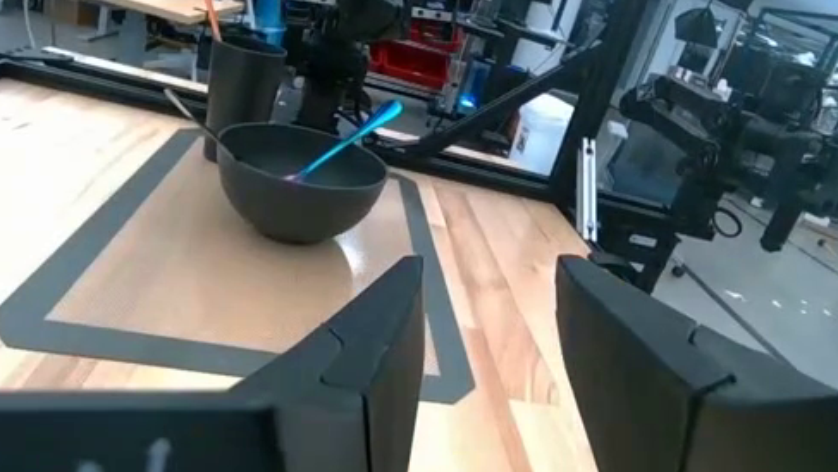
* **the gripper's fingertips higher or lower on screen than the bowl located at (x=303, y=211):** lower
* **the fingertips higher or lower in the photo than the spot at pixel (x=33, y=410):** higher
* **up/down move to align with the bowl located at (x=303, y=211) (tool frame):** 4.4 inches down
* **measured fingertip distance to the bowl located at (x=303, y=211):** 13.9 inches
